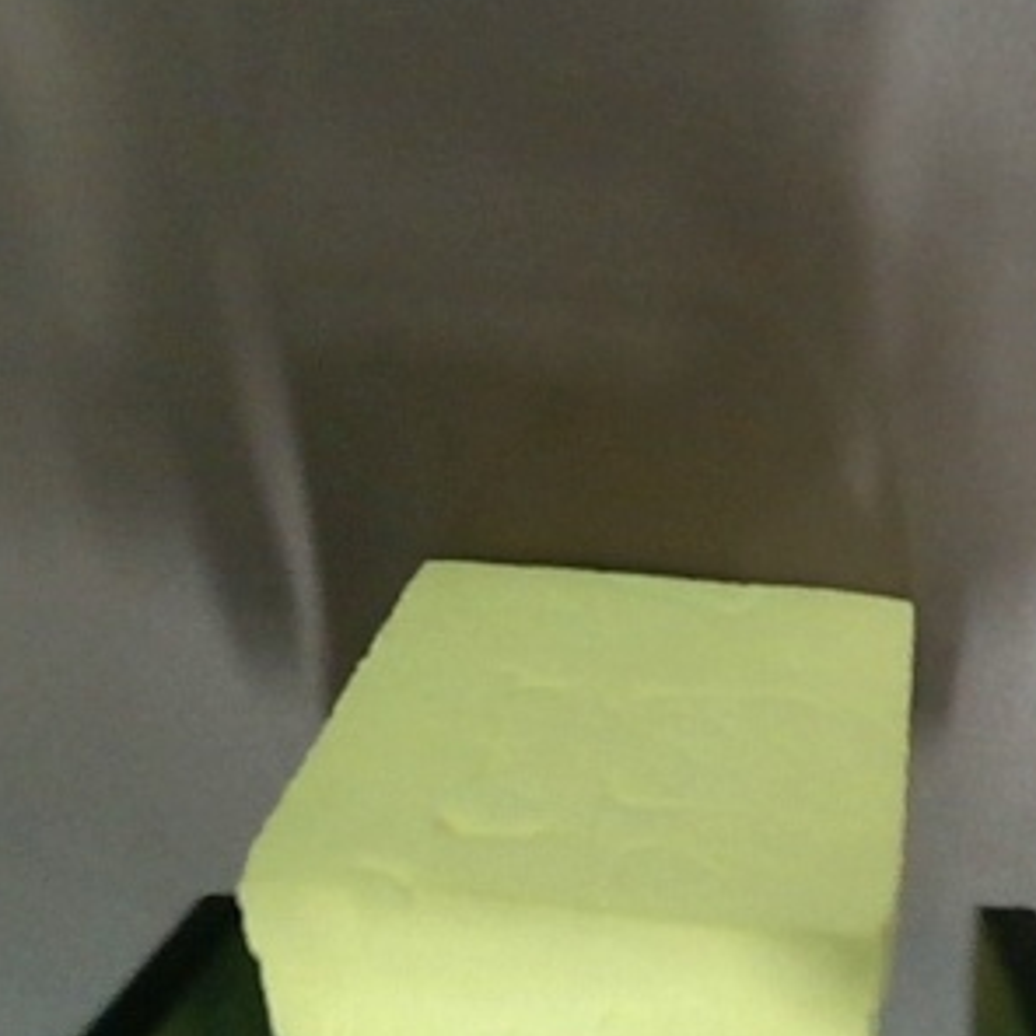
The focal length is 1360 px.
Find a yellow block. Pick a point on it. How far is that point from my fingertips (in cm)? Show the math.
Where the fingertips would meet: pixel (622, 989), depth ≈ 16.4 cm
Yellow block: pixel (568, 890), depth ≈ 12.0 cm
Forward = object depth − fingertip depth = 12.0 − 16.4 = -4.4 cm
Right of the fingertips ≈ -0.2 cm
Down from the fingertips ≈ -2.6 cm
Distance = √(forward² + right² + down²) = √((-4.4)² + (-0.2)² + (-2.6)²) = 5.1 cm
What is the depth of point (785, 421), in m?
0.158
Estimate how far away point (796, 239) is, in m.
0.148
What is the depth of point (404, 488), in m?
0.170
